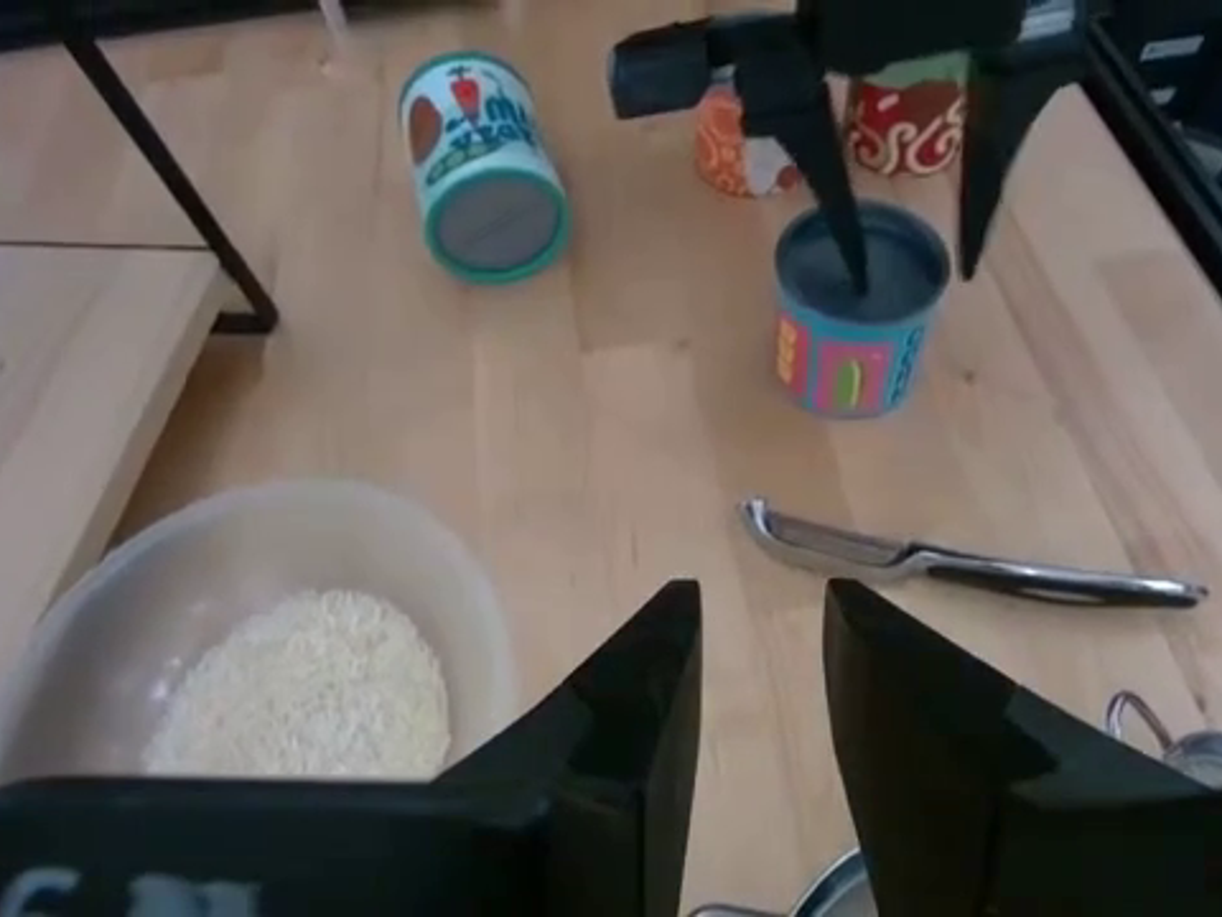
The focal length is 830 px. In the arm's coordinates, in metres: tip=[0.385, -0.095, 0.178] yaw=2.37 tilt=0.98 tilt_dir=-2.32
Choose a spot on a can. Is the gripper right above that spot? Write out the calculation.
Can: at (490, 194)
Going straight down, the gripper lands at: (735, 867)
Offset right in the image ~ -0.094 m
Offset up in the image ~ 0.242 m
Image right, in the arm's axes = (cos(yaw), sin(yaw)) = (cos(2.37), sin(2.37)) = (-0.717, 0.697)
Image up, in the arm's axes = (-sin(yaw), cos(yaw)) = (-0.697, -0.717)
Move = offset right * image right + offset up * image up = -0.094 * (-0.717, 0.697) + 0.242 * (-0.697, -0.717) = (-0.101, -0.239) m
New position = tip + move = (0.385, -0.095) + (-0.101, -0.239) = (0.284, -0.334) m
Length of the move = sqrt((-0.101)**2 + (-0.239)**2) = 0.259 m
Lined up (within 0.02 m)? 0.259 >= 0.02, so no
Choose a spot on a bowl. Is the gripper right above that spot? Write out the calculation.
Bowl: at (263, 543)
Going straight down, the gripper lands at: (735, 867)
Offset right in the image ~ -0.158 m
Offset up in the image ~ 0.095 m
Image right, in the arm's axes = (cos(yaw), sin(yaw)) = (cos(2.37), sin(2.37)) = (-0.717, 0.697)
Image up, in the arm's axes = (-sin(yaw), cos(yaw)) = (-0.697, -0.717)
Move = offset right * image right + offset up * image up = -0.158 * (-0.717, 0.697) + 0.095 * (-0.697, -0.717) = (0.047, -0.178) m
New position = tip + move = (0.385, -0.095) + (0.047, -0.178) = (0.432, -0.273) m
Length of the move = sqrt(0.047**2 + (-0.178)**2) = 0.184 m
Lined up (within 0.02 m)? 0.184 >= 0.02, so no
